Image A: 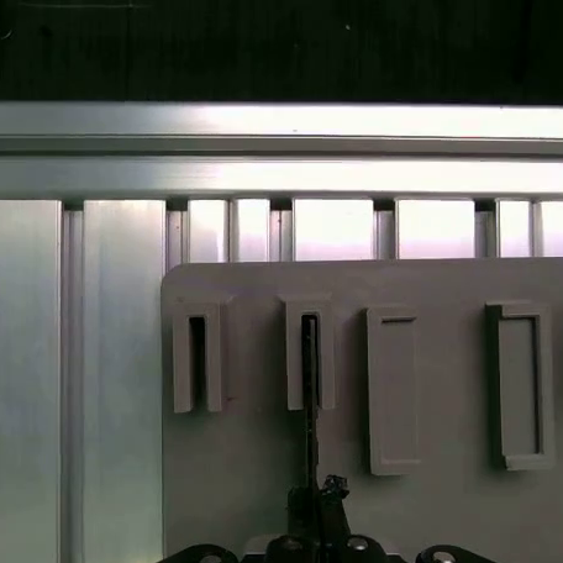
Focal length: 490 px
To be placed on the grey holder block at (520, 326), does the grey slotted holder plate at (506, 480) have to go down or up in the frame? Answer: Up.
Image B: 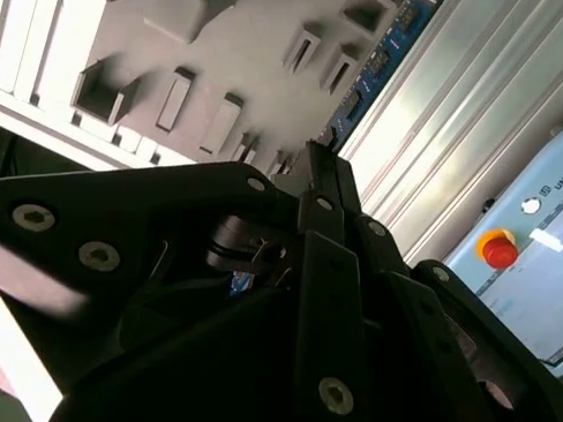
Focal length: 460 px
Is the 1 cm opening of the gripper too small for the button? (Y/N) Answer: Y.
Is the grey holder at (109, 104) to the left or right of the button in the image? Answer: Left.
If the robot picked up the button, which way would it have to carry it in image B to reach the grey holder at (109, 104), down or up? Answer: Up.
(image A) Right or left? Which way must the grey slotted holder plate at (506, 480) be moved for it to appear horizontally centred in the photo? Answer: Left.
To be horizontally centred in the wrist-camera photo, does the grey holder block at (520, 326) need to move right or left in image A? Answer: Left.
